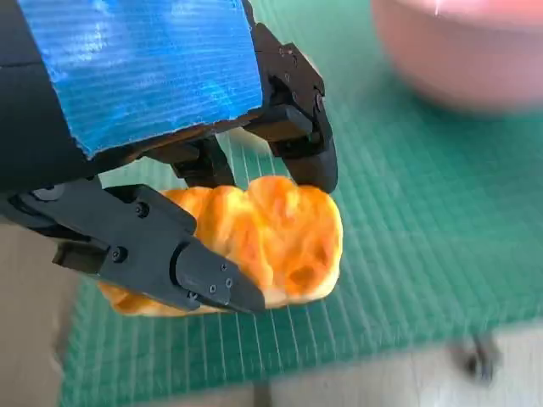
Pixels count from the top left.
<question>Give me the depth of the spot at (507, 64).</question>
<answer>approx. 182 millimeters</answer>
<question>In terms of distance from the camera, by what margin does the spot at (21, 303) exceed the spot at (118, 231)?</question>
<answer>approx. 124 millimeters</answer>
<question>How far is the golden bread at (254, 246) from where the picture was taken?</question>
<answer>approx. 138 millimeters</answer>
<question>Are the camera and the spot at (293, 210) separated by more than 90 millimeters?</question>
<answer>yes</answer>
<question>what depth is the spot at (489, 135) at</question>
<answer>approx. 243 millimeters</answer>
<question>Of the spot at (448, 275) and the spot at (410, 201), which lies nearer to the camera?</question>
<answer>the spot at (448, 275)</answer>
